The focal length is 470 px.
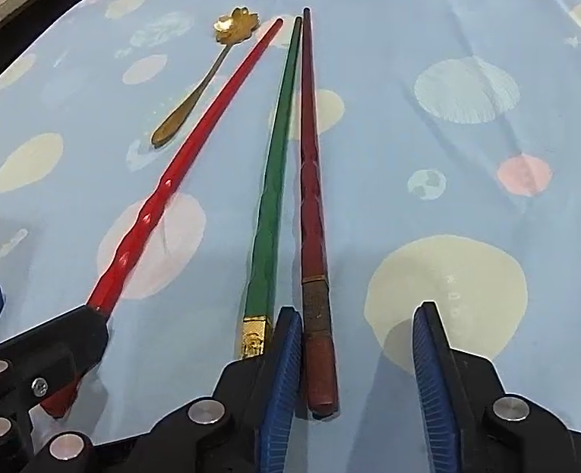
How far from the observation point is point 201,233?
0.545ft

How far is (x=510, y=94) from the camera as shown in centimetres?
17.6

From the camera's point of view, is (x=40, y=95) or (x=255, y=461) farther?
(x=40, y=95)

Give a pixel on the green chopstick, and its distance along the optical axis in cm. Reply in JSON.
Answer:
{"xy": [270, 189], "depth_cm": 16.9}

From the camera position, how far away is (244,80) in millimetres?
228

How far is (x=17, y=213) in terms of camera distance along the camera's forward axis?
0.670ft

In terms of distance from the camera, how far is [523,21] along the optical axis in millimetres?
211

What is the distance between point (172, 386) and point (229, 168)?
90 millimetres

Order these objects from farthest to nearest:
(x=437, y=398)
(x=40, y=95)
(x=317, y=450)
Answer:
(x=40, y=95), (x=317, y=450), (x=437, y=398)

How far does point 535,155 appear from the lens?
0.500 ft

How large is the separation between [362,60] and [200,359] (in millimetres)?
158

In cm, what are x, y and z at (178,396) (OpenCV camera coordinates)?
(-3.3, 4.6, 12.8)

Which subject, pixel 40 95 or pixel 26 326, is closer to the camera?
pixel 26 326

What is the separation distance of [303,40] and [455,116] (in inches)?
4.11

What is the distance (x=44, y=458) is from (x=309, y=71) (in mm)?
195

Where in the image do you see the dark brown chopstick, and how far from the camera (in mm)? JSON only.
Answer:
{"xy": [314, 212], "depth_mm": 157}

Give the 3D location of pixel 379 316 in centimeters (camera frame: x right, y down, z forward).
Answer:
(2.5, 2.3, 12.9)

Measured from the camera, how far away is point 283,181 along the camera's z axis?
173 mm

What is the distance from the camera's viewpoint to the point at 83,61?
0.993 ft
